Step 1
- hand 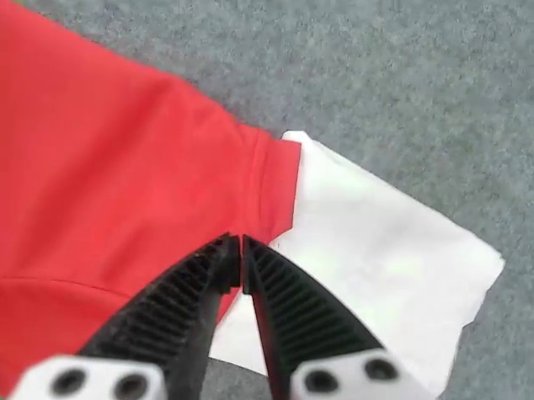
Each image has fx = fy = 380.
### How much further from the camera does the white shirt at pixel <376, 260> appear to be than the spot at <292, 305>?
My estimate is 0.146 metres.

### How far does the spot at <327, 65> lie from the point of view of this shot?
Approximately 0.244 metres.

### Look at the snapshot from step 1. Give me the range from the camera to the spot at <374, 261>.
Roughly 0.246 metres from the viewpoint.

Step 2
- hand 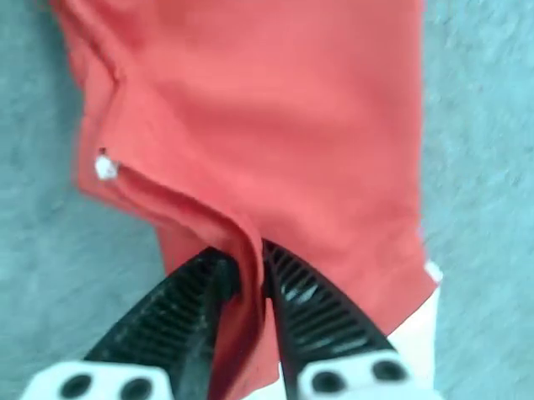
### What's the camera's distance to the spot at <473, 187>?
The camera is 0.245 metres from the spot at <473, 187>.

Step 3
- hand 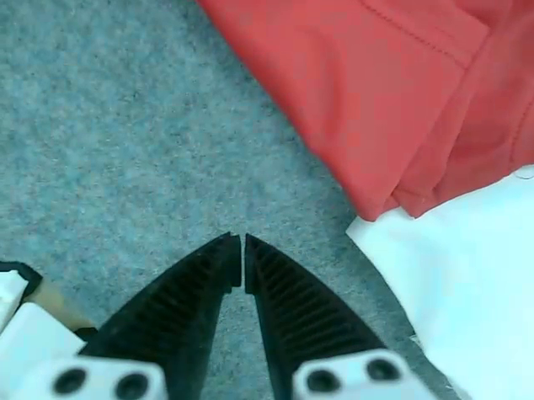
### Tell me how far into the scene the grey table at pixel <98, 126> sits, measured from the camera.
That's 0.169 metres.

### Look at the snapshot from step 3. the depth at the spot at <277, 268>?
Estimated at 0.117 metres.

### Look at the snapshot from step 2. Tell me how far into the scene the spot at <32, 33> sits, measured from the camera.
Somewhere near 0.124 metres.

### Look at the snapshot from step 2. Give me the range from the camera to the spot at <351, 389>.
I'd estimate 0.074 metres.

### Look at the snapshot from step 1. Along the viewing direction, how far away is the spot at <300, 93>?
About 0.241 metres from the camera.

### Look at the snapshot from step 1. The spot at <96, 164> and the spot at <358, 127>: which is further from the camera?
I'd go with the spot at <358, 127>.

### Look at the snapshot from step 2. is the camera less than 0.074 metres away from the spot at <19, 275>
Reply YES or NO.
NO.

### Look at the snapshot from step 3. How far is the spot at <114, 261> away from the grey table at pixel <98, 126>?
roughly 0.069 metres

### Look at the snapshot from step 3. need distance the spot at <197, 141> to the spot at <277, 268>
Just about 0.084 metres.

